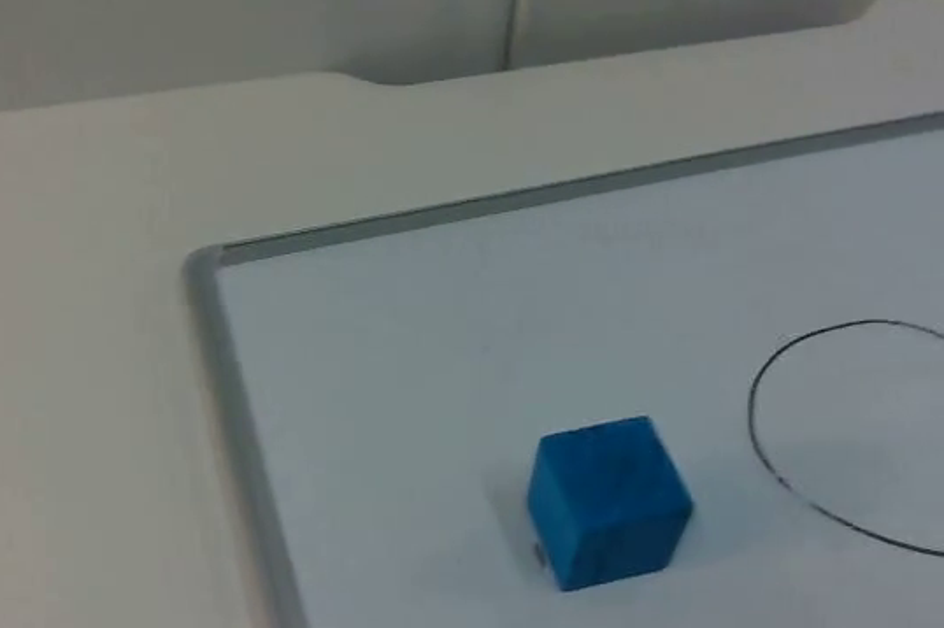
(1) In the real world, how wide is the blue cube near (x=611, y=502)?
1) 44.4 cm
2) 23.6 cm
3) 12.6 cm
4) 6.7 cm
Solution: 4) 6.7 cm
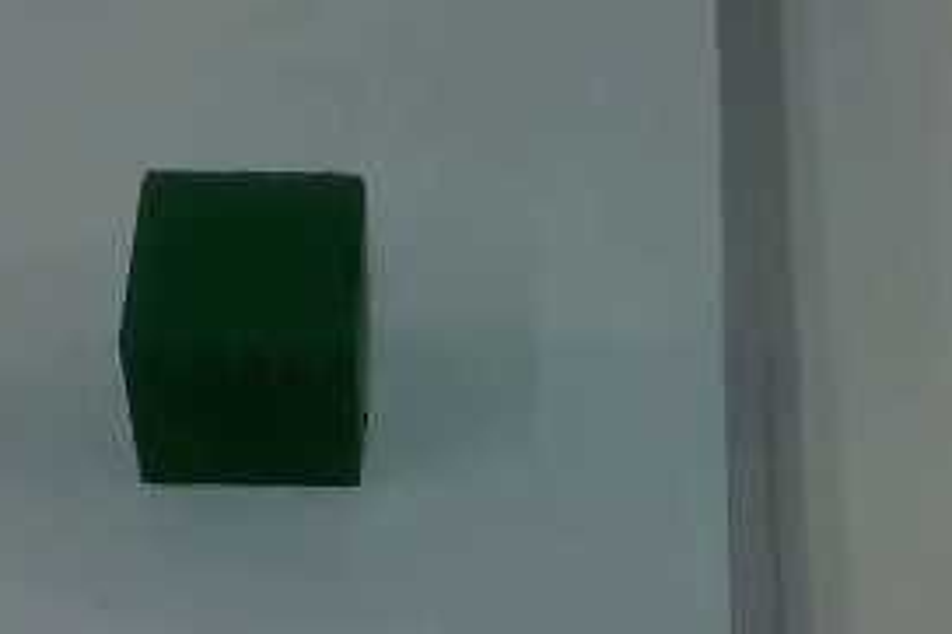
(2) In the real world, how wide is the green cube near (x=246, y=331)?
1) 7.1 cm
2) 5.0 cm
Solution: 2) 5.0 cm
